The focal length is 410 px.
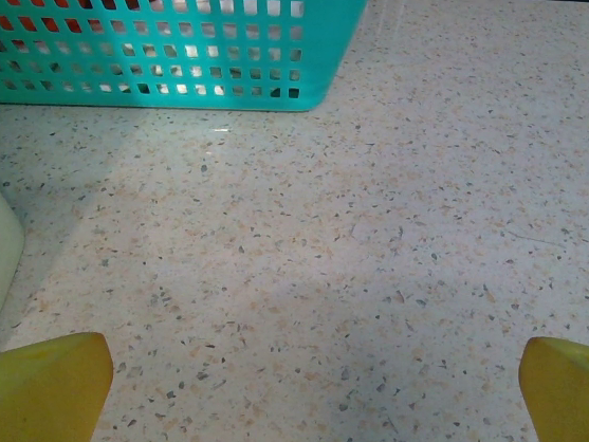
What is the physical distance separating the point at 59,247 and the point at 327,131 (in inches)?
6.01

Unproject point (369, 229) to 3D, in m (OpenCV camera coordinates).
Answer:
(0.037, 0.004, 0.200)

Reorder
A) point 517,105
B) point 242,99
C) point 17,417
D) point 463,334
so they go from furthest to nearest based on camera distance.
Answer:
1. point 517,105
2. point 242,99
3. point 463,334
4. point 17,417

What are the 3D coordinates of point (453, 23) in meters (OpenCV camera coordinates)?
(0.135, -0.167, 0.337)

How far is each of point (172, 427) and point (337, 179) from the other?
5.40 inches

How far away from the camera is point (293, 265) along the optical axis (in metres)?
0.19

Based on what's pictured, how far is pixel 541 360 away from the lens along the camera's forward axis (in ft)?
0.28

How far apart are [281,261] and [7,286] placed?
0.11 meters

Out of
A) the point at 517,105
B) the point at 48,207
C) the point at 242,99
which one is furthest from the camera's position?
the point at 517,105

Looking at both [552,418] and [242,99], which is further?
[242,99]

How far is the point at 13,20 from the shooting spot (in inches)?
7.46

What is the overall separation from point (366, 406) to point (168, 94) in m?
0.19

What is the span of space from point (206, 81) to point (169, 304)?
12.3 cm

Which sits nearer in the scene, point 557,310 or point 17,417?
point 17,417

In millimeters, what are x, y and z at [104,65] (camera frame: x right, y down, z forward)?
(-100, -82, 215)

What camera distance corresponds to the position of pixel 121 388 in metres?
0.15

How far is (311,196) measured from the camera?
0.21 meters

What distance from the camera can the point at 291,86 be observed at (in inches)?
9.02

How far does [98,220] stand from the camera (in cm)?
19.9

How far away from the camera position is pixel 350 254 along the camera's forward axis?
0.19 meters

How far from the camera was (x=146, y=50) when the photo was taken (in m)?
0.21

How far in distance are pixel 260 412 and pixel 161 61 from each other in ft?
0.57

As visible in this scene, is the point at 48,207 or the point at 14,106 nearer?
the point at 48,207
